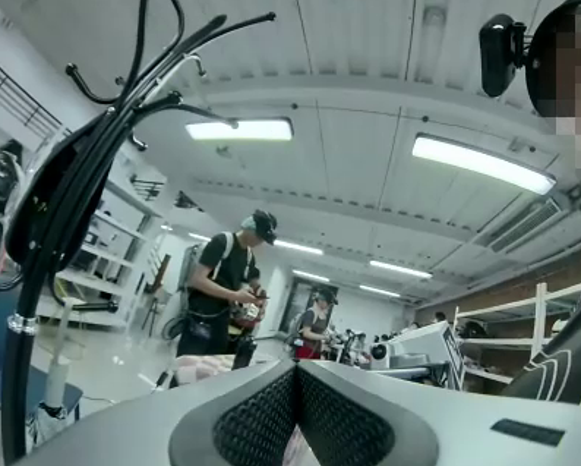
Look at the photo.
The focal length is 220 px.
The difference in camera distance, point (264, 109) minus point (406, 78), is 2.3 ft.
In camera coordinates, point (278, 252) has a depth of 16.8 ft.
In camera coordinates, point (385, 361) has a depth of 0.6 ft.
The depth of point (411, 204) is 8.9 ft.
